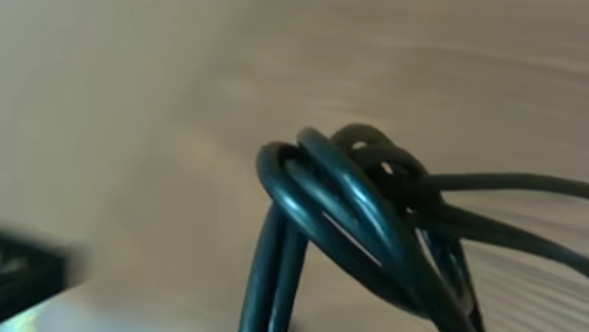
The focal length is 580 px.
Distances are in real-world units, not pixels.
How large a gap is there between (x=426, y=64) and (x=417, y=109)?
5.4cm

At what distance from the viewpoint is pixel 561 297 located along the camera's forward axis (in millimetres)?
345

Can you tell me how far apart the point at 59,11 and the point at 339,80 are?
1.444 feet

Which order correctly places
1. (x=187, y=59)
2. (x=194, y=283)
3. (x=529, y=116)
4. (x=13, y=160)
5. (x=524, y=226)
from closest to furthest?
(x=524, y=226)
(x=529, y=116)
(x=194, y=283)
(x=13, y=160)
(x=187, y=59)

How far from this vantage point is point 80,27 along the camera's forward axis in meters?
0.84

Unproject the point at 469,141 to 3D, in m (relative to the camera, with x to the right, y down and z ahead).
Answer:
(0.139, -0.019, 0.470)

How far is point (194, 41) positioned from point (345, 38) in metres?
0.32

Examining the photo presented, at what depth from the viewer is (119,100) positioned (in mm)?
896

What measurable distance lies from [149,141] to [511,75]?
0.61m

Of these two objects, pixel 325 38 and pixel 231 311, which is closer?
pixel 231 311

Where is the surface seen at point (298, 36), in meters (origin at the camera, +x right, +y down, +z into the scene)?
(0.005, -0.174, 0.793)

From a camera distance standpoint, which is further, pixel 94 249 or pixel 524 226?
pixel 94 249

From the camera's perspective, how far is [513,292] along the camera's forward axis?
36.8 centimetres

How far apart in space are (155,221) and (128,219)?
89 millimetres

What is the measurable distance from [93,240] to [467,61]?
642mm

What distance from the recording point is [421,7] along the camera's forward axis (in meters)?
0.63

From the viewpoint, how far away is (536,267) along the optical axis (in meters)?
0.37

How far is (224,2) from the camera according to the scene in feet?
3.06

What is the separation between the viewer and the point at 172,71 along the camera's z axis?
924 millimetres

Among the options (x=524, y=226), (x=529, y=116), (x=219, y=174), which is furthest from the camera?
(x=219, y=174)

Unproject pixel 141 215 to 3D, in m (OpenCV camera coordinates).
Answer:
(-0.224, 0.073, 0.828)

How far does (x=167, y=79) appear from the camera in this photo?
922mm

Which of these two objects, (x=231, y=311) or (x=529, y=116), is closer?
(x=529, y=116)
